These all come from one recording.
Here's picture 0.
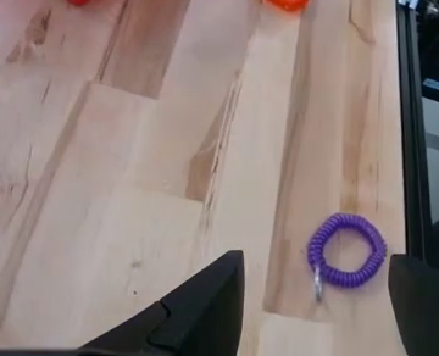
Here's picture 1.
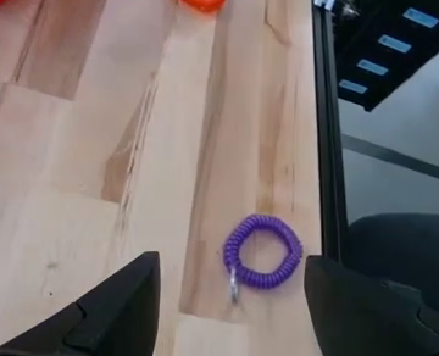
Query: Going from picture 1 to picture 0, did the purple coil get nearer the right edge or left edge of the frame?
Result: Right edge.
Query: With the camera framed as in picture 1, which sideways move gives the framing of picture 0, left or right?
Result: Left.
